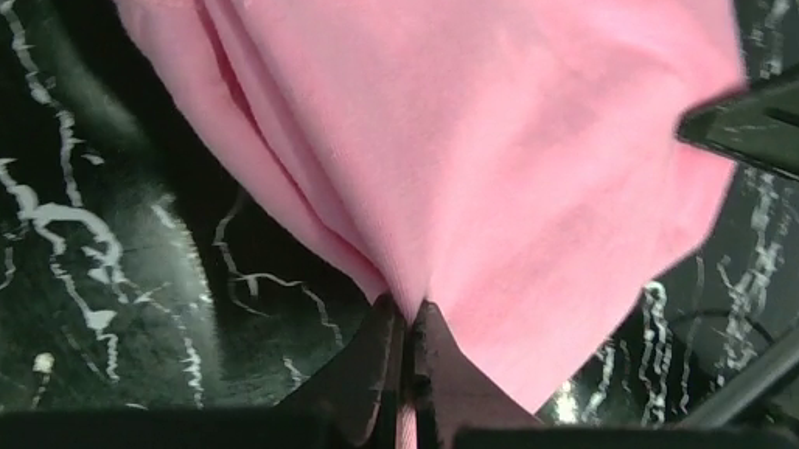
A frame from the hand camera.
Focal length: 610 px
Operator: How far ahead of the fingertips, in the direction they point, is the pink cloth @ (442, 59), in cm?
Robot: 9.1 centimetres more.
